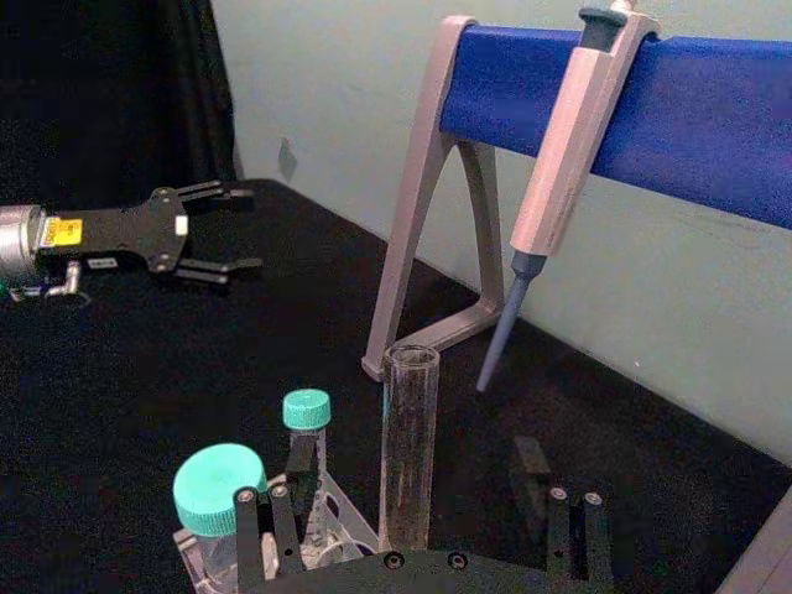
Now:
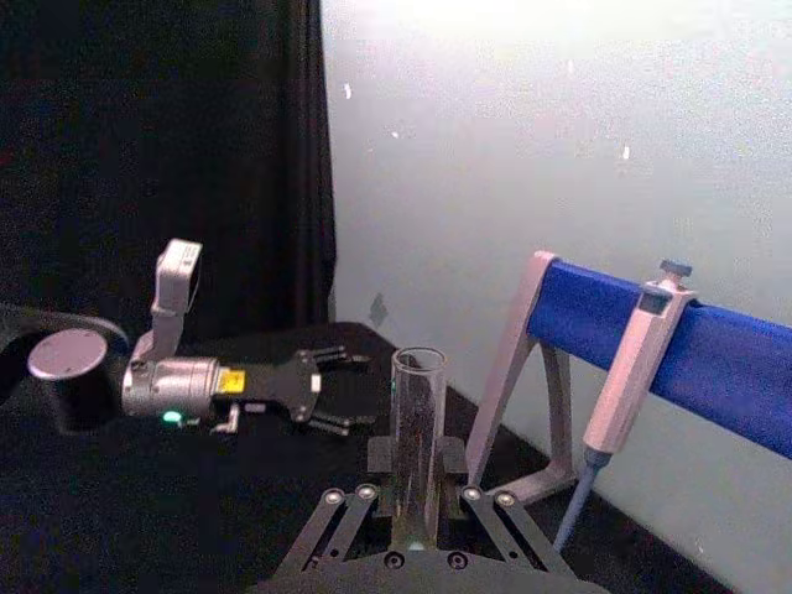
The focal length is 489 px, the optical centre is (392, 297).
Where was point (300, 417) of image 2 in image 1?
[161, 267]
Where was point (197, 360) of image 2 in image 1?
[8, 209]
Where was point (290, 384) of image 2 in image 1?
[145, 229]
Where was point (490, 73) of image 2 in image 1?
out of view
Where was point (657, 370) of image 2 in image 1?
[603, 138]
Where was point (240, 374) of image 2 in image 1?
[76, 223]
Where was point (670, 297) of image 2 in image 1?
[623, 21]
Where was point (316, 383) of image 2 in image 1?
[181, 225]
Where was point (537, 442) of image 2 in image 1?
[469, 281]
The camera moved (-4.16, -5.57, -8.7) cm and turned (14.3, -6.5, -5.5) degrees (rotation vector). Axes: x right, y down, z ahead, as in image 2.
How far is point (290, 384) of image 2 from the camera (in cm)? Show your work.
Same point in image 1: (145, 229)
Lens distortion: small
With the camera's turn undone = (145, 229) rotated by (-14.3, 6.5, 5.5) degrees = (214, 332)
Shift in x = 214 - 290 = -76 px
Pixels from centre = 214 - 392 = -178 px
Depth = (focal length * move right - pixels from centre * move ahead) / shift = (489 * (-4.16) - (-178) * (-8.7)) / (-76) = (-2034.24 - 1548.6) / (-76) = -3582.84 / (-76) = 47.1 cm
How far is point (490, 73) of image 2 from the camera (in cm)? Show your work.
Same point in image 1: out of view, so can't triangulate
Depth by eye ~ 60.0 cm
